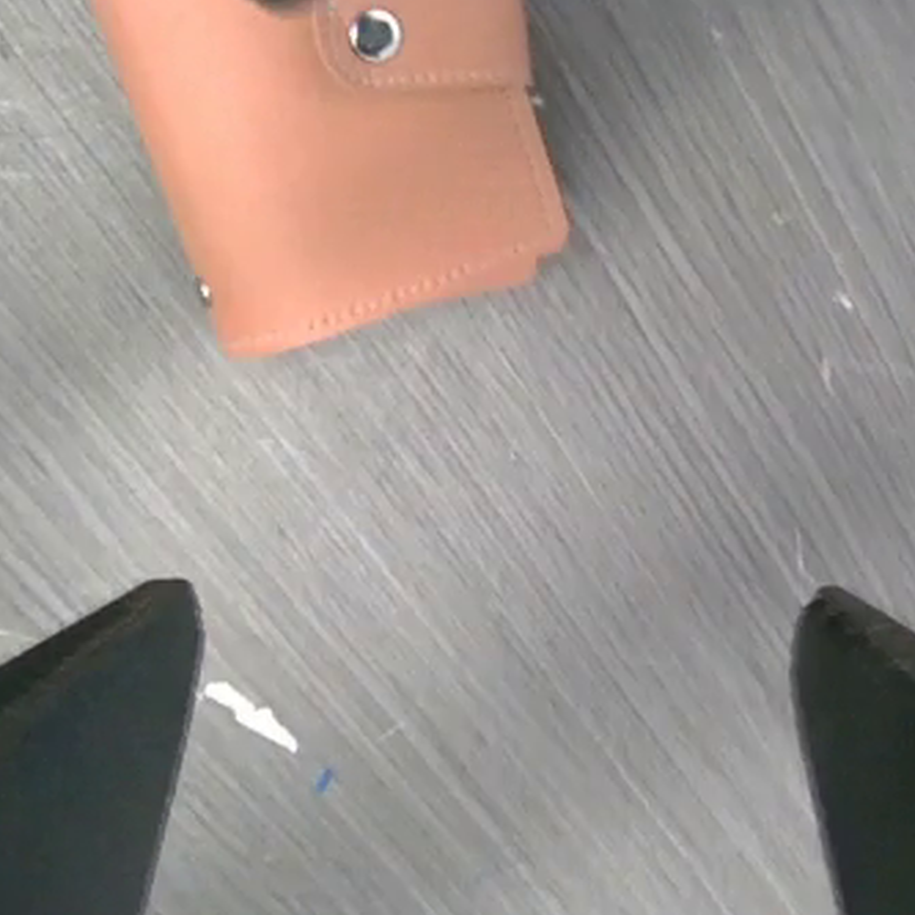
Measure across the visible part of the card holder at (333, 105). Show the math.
Physical span ≈ 7.8 cm
Edge pixels: (143, 134), (522, 3)
Span in the image = √((522 − 143)² + (134 − 3)²) = 401 px
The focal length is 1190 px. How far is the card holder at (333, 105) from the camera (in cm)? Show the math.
Distance = focal length × physical span / span in the image = 1190 × 7.8 / 401 = 23.1 cm
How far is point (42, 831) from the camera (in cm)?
10.5
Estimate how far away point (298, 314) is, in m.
0.244
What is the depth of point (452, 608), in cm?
30.0
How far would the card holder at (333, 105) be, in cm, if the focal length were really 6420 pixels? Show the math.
Distance = focal length × physical span / span in the image = 6420 × 7.8 / 401 = 124.9 cm
